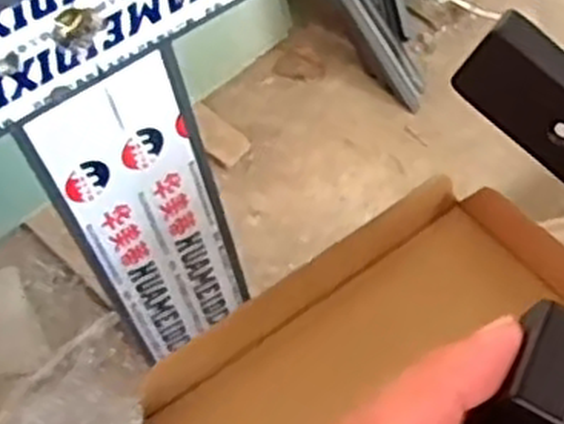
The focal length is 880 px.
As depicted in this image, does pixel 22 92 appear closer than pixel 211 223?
Yes

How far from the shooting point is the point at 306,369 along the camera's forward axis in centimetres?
38.7

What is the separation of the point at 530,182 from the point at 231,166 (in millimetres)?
378

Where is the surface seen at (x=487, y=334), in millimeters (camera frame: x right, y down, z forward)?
(51, 31, 216)

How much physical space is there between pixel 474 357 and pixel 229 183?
910mm

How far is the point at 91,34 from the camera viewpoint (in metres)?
0.361

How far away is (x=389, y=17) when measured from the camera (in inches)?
43.83

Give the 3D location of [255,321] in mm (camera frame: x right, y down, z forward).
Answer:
(-11, 49, 393)

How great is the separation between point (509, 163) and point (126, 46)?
2.648 feet

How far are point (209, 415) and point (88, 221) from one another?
12.0cm

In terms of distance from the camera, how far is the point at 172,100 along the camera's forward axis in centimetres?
41.4

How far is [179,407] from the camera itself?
1.235 ft

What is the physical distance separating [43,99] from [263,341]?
5.43 inches

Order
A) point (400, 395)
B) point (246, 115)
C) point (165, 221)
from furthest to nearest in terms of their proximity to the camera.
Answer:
point (246, 115), point (165, 221), point (400, 395)

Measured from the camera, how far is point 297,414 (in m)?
0.377

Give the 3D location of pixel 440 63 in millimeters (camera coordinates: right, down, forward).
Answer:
(213, -200, 1168)

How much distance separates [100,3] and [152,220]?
142 millimetres

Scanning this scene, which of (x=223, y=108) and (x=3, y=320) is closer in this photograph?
(x=3, y=320)

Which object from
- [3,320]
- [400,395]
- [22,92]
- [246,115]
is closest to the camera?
[400,395]

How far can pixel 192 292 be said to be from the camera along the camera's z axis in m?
0.530

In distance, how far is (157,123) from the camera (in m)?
0.418

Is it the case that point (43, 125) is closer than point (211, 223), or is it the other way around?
point (43, 125)

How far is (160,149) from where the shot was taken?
42.9 cm
